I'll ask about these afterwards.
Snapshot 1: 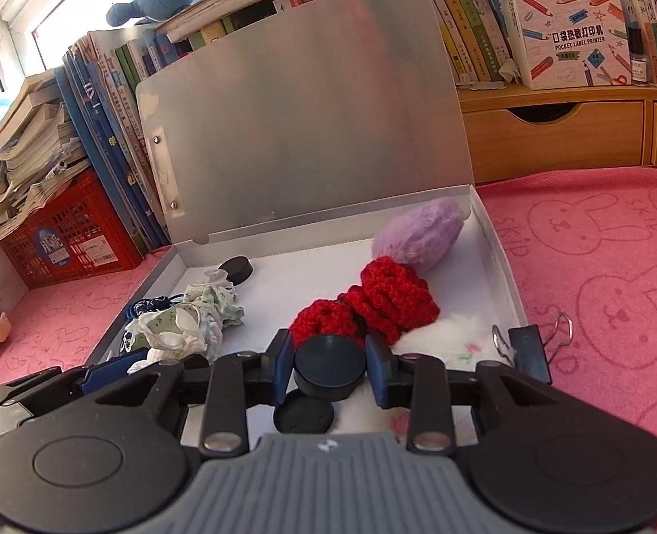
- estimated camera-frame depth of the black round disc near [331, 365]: 5 in
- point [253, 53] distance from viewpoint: 11 in
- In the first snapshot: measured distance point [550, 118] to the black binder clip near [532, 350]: 10 in
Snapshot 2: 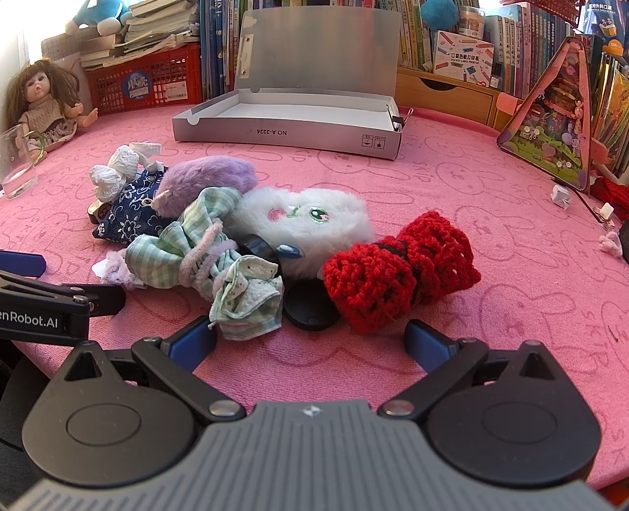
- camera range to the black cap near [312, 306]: 6 in
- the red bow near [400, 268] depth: 5 in
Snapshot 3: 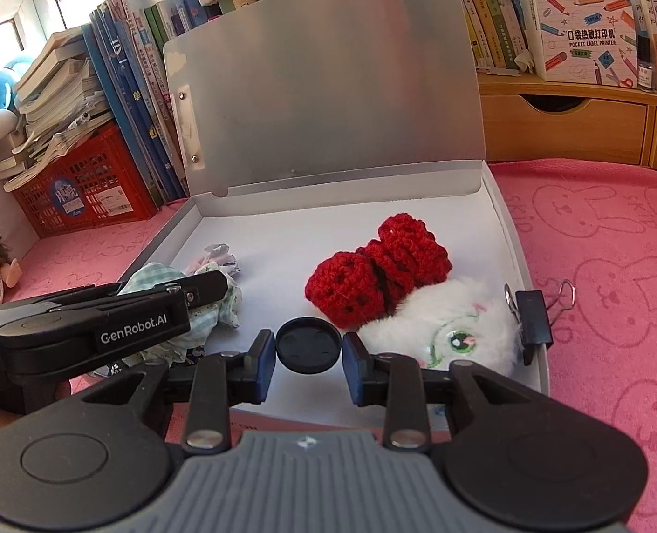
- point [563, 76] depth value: 9 in
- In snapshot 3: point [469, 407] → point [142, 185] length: 18 in
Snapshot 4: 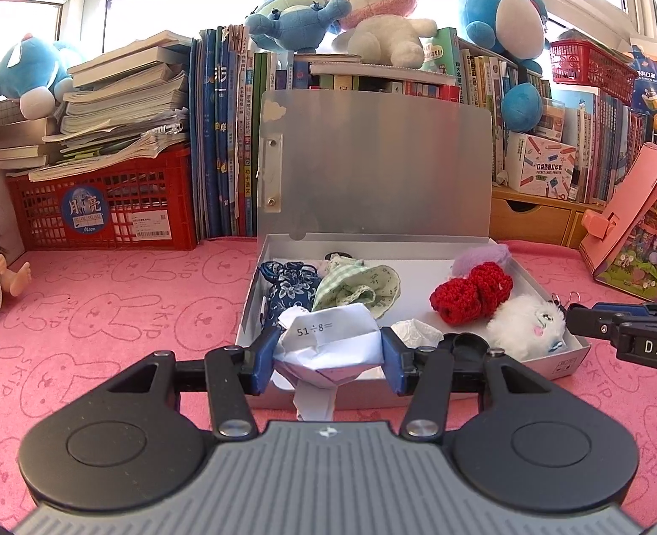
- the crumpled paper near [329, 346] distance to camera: 5 in
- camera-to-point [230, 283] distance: 13 in
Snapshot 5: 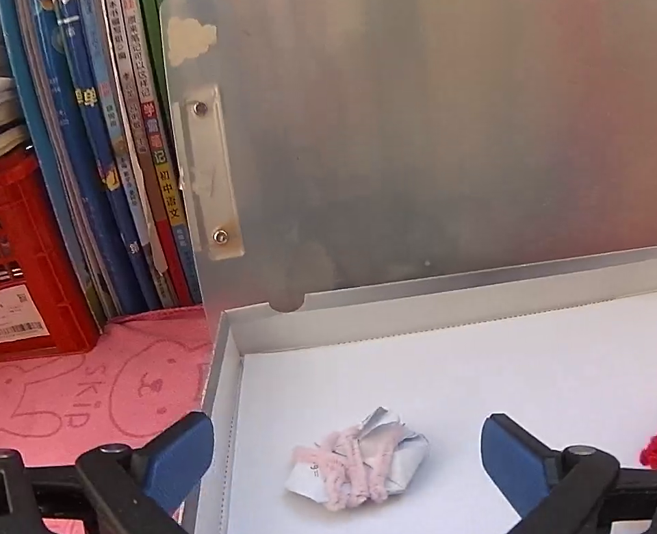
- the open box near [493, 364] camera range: 10 in
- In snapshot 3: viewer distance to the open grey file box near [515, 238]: 7 in
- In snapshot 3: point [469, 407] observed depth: 3 in
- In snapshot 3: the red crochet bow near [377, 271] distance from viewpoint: 8 in
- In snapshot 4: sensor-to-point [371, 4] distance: 14 in
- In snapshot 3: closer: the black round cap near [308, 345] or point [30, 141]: The black round cap near [308, 345]
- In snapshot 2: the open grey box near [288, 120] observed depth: 12 in
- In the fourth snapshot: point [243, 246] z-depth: 16 in
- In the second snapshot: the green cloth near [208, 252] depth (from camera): 6 in
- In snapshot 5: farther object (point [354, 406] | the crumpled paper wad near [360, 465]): Point [354, 406]
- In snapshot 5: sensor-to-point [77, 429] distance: 10 in
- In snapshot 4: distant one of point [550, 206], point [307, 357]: Point [550, 206]
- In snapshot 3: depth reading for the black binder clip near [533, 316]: 6 in
